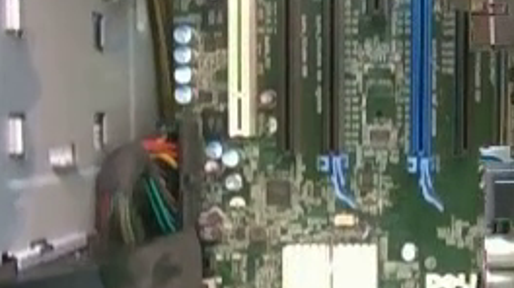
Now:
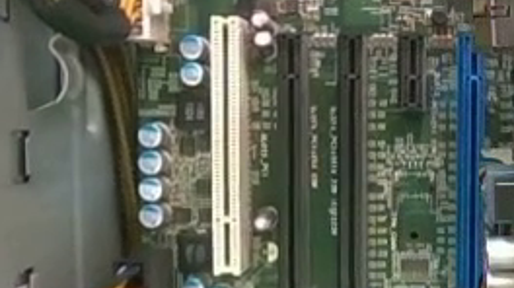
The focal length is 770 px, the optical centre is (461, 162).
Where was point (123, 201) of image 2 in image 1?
[162, 84]
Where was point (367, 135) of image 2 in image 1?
[343, 36]
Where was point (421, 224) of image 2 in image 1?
[384, 104]
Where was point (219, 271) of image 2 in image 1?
[233, 134]
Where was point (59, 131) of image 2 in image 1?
[120, 22]
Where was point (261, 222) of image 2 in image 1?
[265, 101]
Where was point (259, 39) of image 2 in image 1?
out of view
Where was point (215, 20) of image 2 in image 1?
out of view
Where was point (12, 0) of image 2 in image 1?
out of view
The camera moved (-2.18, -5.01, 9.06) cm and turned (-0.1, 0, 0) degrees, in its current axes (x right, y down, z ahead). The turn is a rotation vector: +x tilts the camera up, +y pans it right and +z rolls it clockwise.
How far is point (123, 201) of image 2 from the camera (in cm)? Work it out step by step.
Same point in image 1: (162, 84)
Lens distortion: small
Corrected for the turn = (162, 84) rotated by (0.1, 0, 0) degrees = (162, 83)
Shift in y = 83 - 201 = -118 px
Pixels from centre = 83 - 162 = -79 px
Depth = (focal length · move down - pixels from centre · move ahead) / shift = (770 · (-5.01) - (-79) · 9.06) / (-118) = (-3857.7 - (-715.74)) / (-118) = -3141.96 / (-118) = 26.6 cm
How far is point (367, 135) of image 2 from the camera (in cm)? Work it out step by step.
Same point in image 1: (343, 36)
Lens distortion: small
Corrected for the turn = (343, 36) rotated by (0.1, 0, 0) degrees = (343, 35)
Shift in y = 35 - 135 = -100 px
Pixels from centre = 35 - 162 = -127 px
Depth = (focal length · move down - pixels from centre · move ahead) / shift = (770 · (-5.01) - (-127) · 9.06) / (-100) = (-3857.7 - (-1150.62)) / (-100) = -2707.08 / (-100) = 27.1 cm
